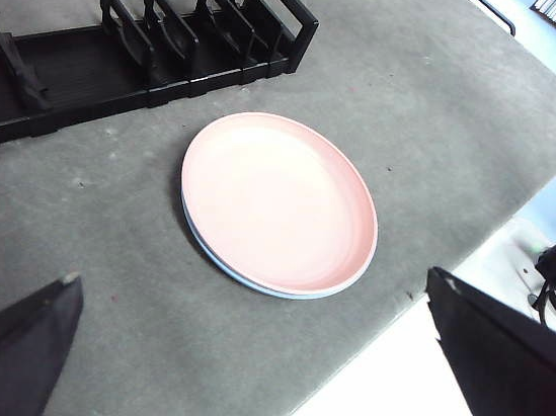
Q: Give the horizontal offset in the image from the fingertips to the black plate rack @ x=6, y=87. In millimetres, please.
A: 238 mm left
Q: Give the horizontal offset in the image from the fingertips to the pink plate @ x=279, y=203. In millimetres, please.
A: 23 mm right
Q: fingertips to the black plate rack @ x=6, y=87, forward component along the approach axis only, in millimetres?
A: 336 mm
Q: How far is the pink plate @ x=279, y=203 beyond where the jaws currently end, along the gripper axis, in millimetres?
A: 319 mm
